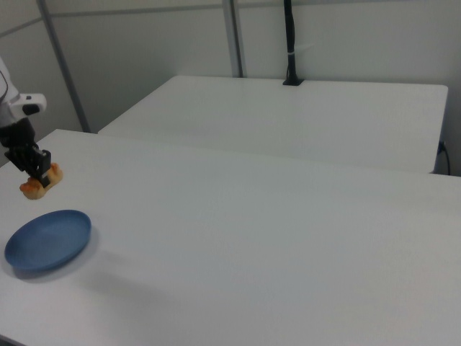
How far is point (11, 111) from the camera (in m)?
0.92
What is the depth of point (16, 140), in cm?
95.8
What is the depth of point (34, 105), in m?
0.94
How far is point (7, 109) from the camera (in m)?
0.92
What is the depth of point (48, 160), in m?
1.00
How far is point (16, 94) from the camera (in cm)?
93.6
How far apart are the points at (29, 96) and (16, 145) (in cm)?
11.3
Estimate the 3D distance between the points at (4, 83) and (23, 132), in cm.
12.5
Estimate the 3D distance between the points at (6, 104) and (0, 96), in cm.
7.2
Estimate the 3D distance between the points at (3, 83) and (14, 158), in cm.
23.1
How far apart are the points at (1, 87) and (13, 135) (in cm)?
13.0
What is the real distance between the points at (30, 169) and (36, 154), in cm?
6.0
